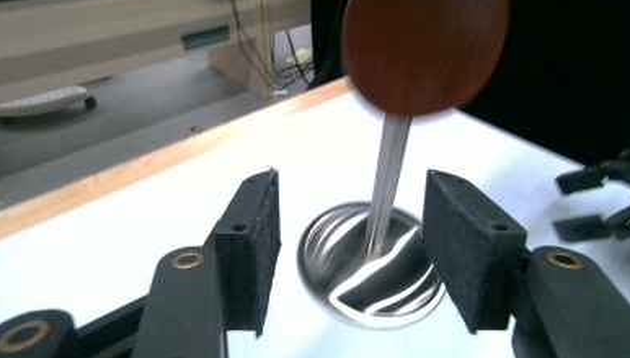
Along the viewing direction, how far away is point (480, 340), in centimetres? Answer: 28.7 centimetres
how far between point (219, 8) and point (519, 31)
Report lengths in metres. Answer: 1.058 metres
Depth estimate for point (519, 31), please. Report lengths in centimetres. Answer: 97.7 centimetres
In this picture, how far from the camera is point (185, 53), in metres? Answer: 1.374 metres
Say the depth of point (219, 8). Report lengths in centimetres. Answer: 137.6 centimetres
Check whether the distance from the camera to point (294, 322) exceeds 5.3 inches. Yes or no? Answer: Yes
